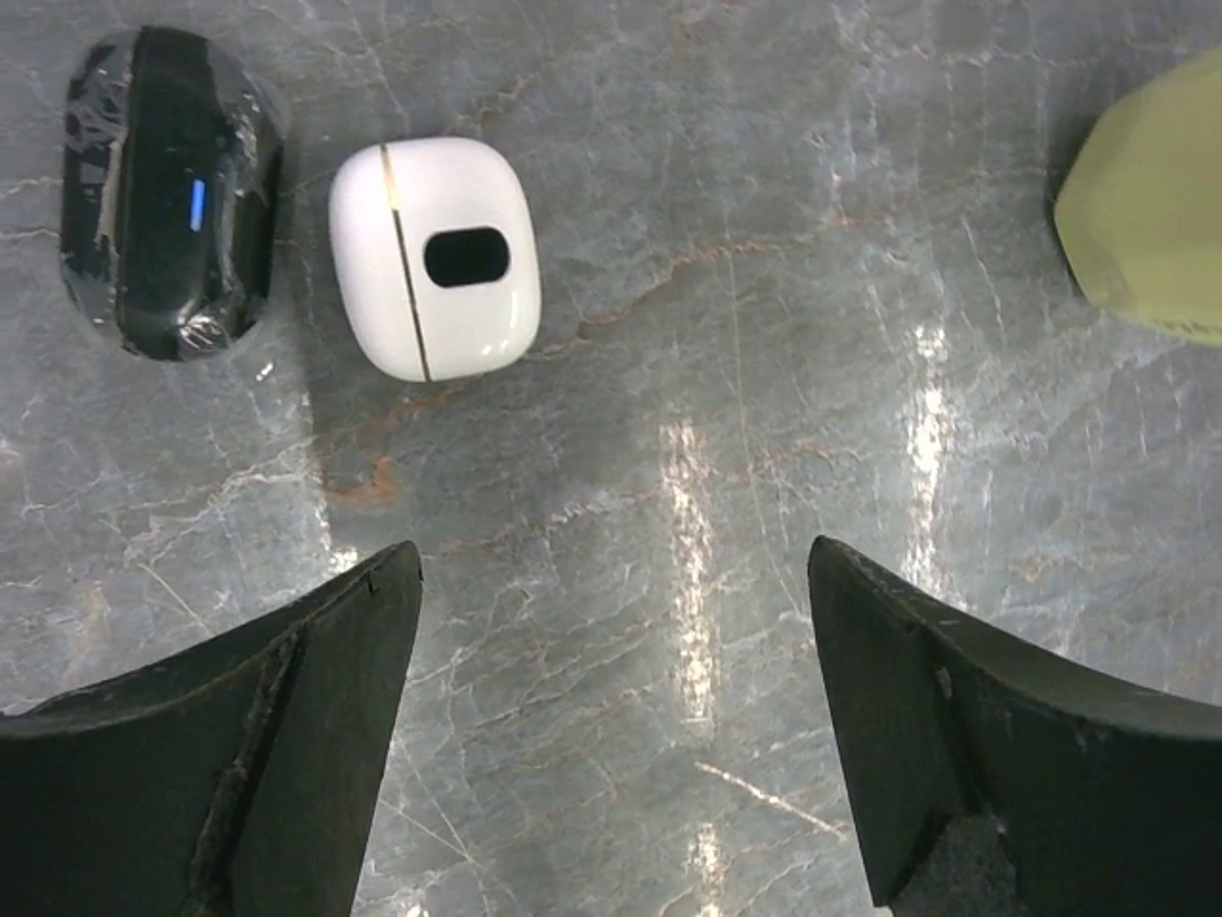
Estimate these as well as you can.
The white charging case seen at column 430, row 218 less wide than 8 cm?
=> yes
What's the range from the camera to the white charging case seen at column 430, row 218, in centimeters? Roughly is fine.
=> 16 cm
